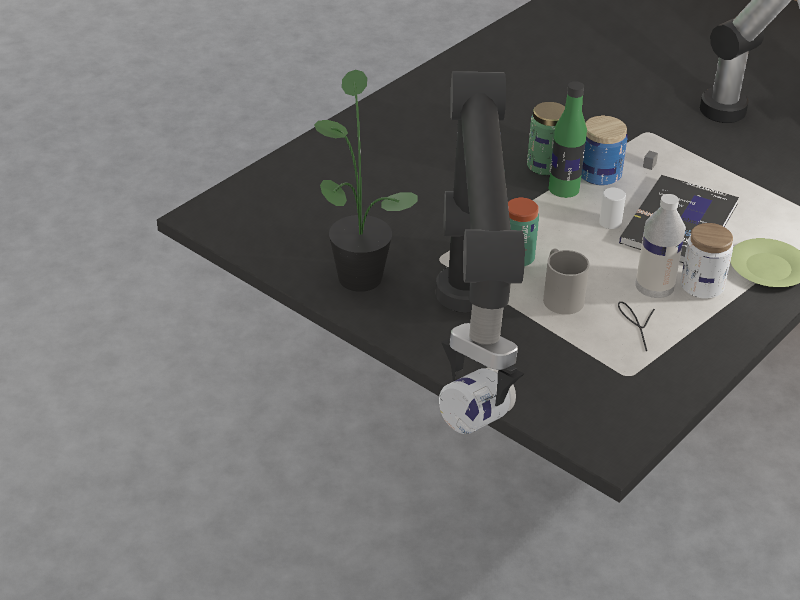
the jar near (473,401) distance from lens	6.9 ft
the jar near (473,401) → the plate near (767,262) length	2.6 ft
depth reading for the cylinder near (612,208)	8.7 ft
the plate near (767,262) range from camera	8.6 ft
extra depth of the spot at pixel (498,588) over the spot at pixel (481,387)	3.1 ft
